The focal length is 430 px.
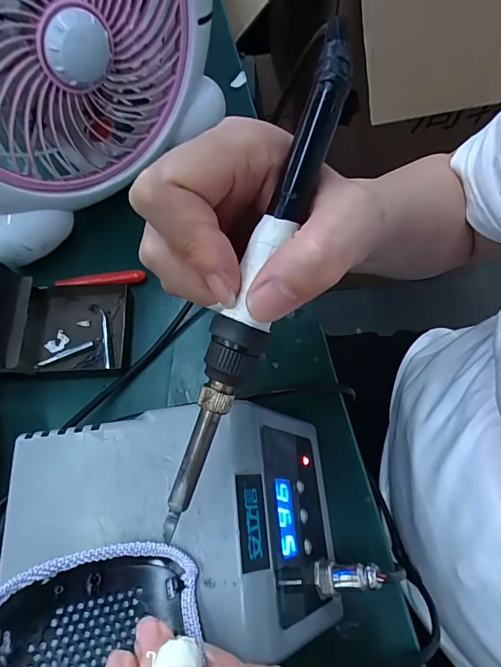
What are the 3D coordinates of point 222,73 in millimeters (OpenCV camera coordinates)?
(-29, -263, 434)

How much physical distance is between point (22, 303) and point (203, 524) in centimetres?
21.1

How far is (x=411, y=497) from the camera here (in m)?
0.349

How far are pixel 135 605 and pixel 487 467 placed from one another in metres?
0.245

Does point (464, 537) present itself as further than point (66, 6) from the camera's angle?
Yes

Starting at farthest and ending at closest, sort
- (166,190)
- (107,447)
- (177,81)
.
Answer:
1. (177,81)
2. (107,447)
3. (166,190)

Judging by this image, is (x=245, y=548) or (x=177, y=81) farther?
(x=177, y=81)

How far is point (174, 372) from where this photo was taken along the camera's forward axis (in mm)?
310

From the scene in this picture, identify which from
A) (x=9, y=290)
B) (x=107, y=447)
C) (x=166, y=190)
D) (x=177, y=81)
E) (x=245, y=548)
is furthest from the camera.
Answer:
(x=177, y=81)

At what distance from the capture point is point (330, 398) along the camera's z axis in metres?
0.305

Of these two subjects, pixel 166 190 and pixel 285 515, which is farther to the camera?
pixel 285 515

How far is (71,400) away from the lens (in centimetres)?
31.9

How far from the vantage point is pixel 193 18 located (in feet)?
1.009

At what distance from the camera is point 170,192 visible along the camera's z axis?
137 mm

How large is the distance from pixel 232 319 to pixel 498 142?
24.4cm

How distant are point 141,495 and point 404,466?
0.251m

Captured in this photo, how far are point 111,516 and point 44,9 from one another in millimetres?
276

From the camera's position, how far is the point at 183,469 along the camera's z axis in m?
0.164

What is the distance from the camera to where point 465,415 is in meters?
0.329

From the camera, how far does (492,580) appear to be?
29.1 cm

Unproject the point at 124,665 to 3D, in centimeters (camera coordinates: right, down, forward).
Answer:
(-4.5, 11.9, 15.3)

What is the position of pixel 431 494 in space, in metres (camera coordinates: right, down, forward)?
(0.140, 0.125, 0.332)

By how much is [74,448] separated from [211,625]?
0.104 meters
